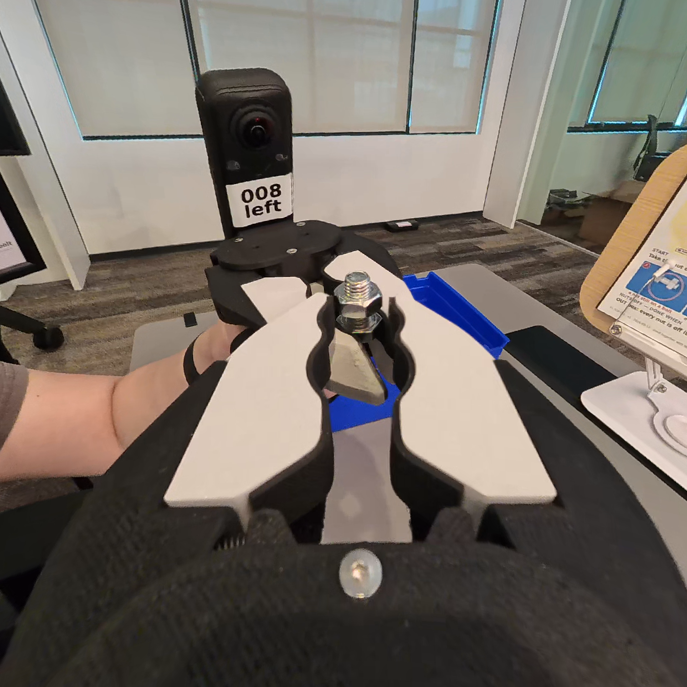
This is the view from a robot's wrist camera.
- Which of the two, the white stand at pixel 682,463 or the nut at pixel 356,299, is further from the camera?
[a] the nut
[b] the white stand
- [b] the white stand
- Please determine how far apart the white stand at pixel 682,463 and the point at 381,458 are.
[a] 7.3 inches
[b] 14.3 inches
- [b] 14.3 inches
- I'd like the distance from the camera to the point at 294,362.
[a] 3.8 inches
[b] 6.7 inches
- [a] 3.8 inches
